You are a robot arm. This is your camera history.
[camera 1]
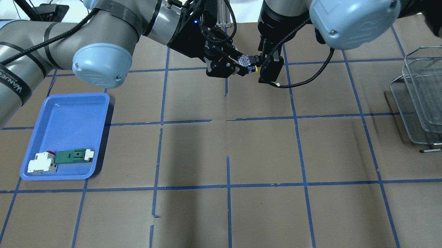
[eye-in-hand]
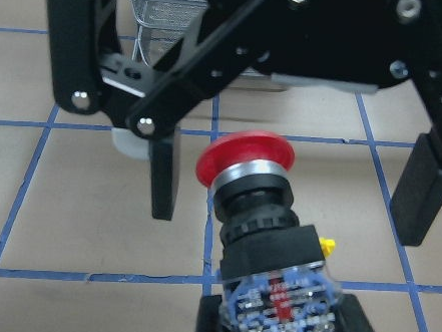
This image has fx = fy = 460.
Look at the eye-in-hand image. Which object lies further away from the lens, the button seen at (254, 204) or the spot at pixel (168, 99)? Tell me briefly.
The button seen at (254, 204) is the more distant one.

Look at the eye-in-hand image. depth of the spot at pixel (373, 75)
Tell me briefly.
Around 0.122 meters.

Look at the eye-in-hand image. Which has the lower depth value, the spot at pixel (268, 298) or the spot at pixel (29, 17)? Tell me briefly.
The spot at pixel (268, 298) is in front.

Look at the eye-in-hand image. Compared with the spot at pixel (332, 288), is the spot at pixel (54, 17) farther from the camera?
No

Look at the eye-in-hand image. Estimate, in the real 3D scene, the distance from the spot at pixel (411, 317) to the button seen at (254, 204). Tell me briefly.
~0.427 meters

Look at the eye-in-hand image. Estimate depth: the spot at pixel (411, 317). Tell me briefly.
Around 0.512 meters.

